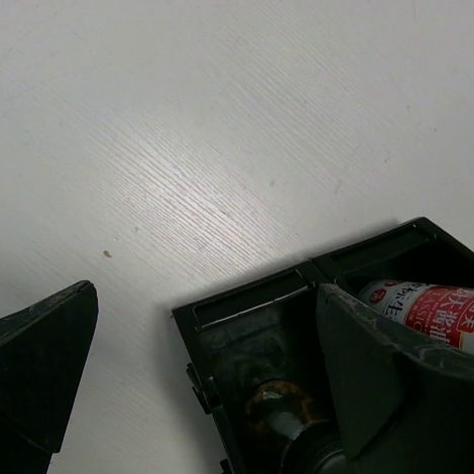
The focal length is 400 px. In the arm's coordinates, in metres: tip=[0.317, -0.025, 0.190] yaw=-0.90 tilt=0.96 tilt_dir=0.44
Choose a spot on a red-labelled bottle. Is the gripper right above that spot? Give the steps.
Red-labelled bottle: at (429, 308)
Where the gripper would land: (146, 275)
Error right in the picture: about 0.170 m
Error up in the picture: about -0.020 m
Picture right, in the arm's axes = (cos(yaw), sin(yaw)) = (cos(-0.90), sin(-0.90)) = (0.622, -0.783)
Picture up, in the arm's axes = (-sin(yaw), cos(yaw)) = (0.783, 0.622)
Move = error right * picture right + error up * picture up = 0.170 * (0.622, -0.783) + (-0.020) * (0.783, 0.622) = (0.090, -0.146) m
Target = tip + move = (0.317, -0.025) + (0.090, -0.146) = (0.407, -0.171) m
Length of the move = sqrt(0.090^2 + (-0.146)^2) = 0.172 m
Lined up (within 0.02 m)? 0.172 >= 0.02, so no
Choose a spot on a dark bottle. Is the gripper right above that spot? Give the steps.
Dark bottle: at (308, 429)
Where the gripper would land: (146, 275)
Error right in the picture: about 0.098 m
Error up in the picture: about -0.102 m
Picture right, in the arm's axes = (cos(yaw), sin(yaw)) = (cos(-0.90), sin(-0.90)) = (0.622, -0.783)
Picture up, in the arm's axes = (-sin(yaw), cos(yaw)) = (0.783, 0.622)
Move = error right * picture right + error up * picture up = 0.098 * (0.622, -0.783) + (-0.102) * (0.783, 0.622) = (-0.019, -0.140) m
Target = tip + move = (0.317, -0.025) + (-0.019, -0.140) = (0.298, -0.165) m
Length of the move = sqrt((-0.019)^2 + (-0.140)^2) = 0.141 m
Lined up (within 0.02 m)? 0.141 >= 0.02, so no
